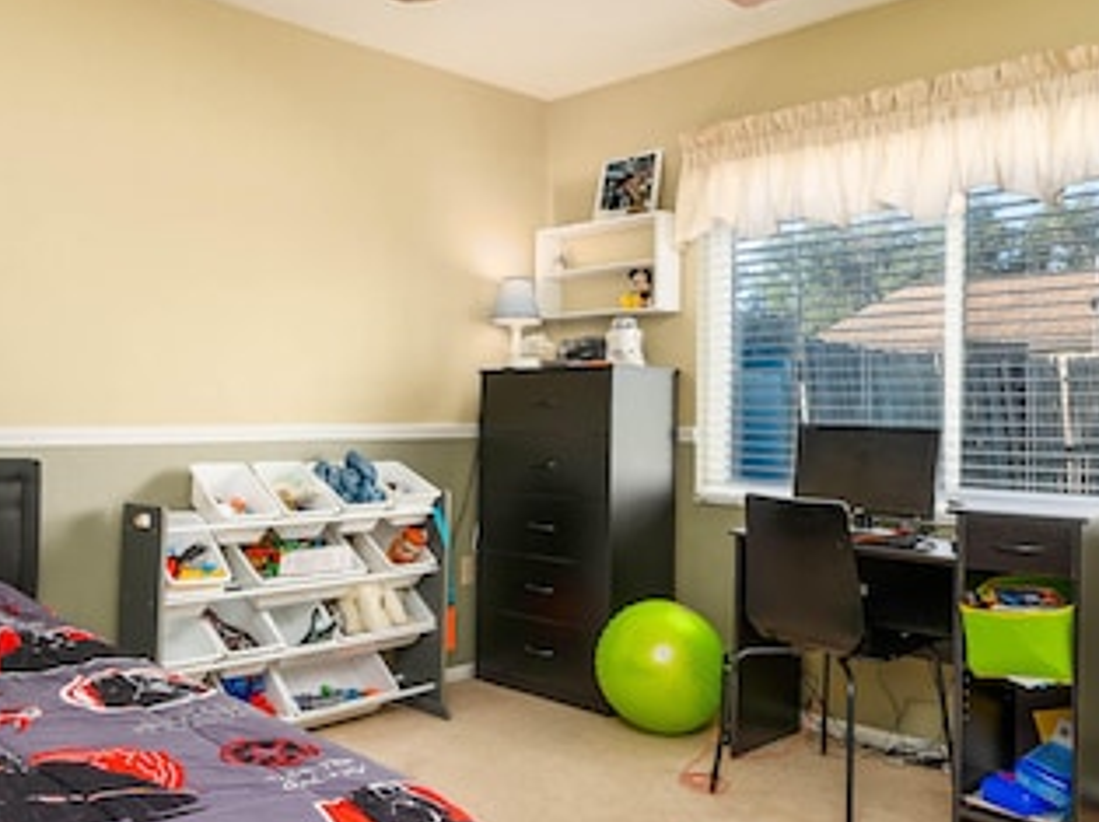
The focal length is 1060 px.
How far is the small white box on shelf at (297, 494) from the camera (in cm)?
390.8
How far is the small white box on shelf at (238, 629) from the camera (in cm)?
367.6
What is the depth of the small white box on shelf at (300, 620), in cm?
381.4
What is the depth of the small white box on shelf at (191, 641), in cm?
349.8
